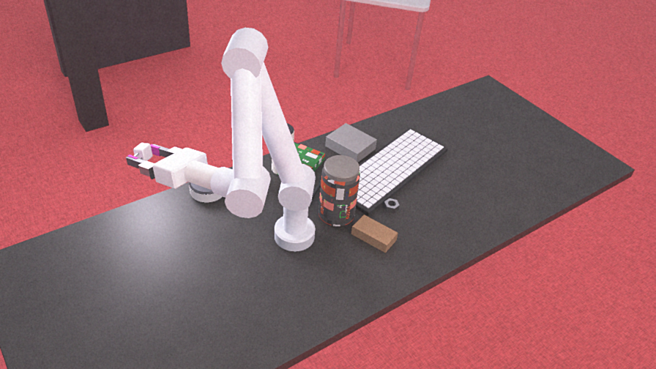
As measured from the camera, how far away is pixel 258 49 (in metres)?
1.059

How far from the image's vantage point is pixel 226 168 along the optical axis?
44.37 inches

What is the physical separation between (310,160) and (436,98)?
0.529m

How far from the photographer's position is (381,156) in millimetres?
1604

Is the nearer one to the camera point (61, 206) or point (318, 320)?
point (318, 320)

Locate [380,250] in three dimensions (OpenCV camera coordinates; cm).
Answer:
(11.9, 14.9, 137.3)

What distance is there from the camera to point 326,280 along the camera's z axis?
1298 mm

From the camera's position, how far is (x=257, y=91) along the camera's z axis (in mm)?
1075

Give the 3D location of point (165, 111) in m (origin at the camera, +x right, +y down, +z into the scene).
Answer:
(-0.763, -0.343, 2.849)

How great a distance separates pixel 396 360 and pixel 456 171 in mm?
692

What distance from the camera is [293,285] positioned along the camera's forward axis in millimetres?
1280

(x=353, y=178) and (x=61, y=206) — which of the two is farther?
(x=61, y=206)

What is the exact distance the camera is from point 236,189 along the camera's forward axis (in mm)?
1053

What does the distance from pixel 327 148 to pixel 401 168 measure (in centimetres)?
21.0

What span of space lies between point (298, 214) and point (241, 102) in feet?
1.074

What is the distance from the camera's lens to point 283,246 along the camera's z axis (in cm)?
134.5

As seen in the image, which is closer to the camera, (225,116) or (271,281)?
(271,281)
